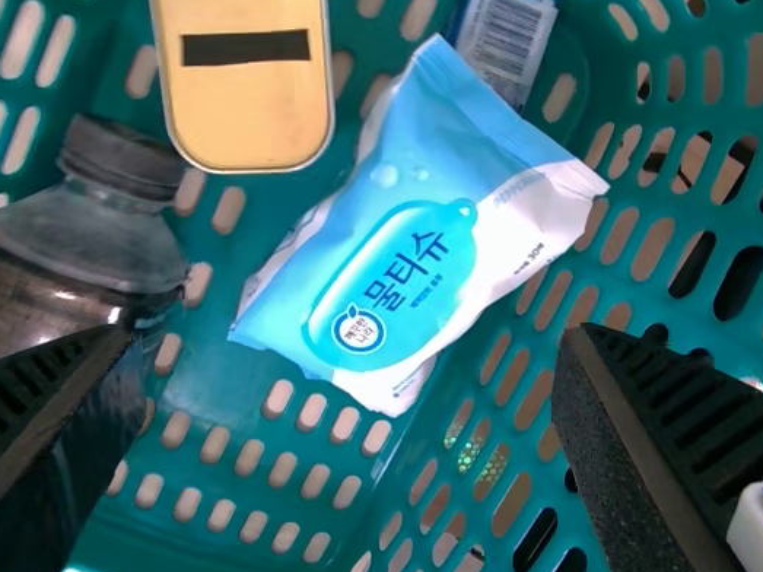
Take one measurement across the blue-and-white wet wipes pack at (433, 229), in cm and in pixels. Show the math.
True size ≈ 12.4 cm
Endpoints: (324, 381), (517, 114)
Apparent size = √((517 − 324)² + (381 − 114)²) = 329 px
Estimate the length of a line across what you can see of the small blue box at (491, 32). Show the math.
True size ≈ 3.8 cm
Endpoints: (453, 18), (544, 52)
Apparent size = √((544 − 453)² + (52 − 18)²) = 97 px
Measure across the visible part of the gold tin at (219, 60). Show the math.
True size ≈ 5.5 cm
Endpoints: (161, 64), (327, 53)
Apparent size = √((327 − 161)² + (64 − 53)²) = 166 px
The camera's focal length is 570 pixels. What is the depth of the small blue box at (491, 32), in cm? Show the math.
Distance = focal length × true size ÷ apparent size = 570 × 3.8 ÷ 97 = 22.3 cm
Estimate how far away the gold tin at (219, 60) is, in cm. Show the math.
Distance = focal length × true size ÷ apparent size = 570 × 5.5 ÷ 166 = 18.9 cm
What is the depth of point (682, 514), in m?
0.070
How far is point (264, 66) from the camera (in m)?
0.190
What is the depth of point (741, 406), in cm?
8.5
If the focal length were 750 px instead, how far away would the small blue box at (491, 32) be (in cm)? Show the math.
Distance = focal length × true size ÷ apparent size = 750 × 3.8 ÷ 97 = 29.4 cm
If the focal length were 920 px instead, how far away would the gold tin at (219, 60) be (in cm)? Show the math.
Distance = focal length × true size ÷ apparent size = 920 × 5.5 ÷ 166 = 30.5 cm
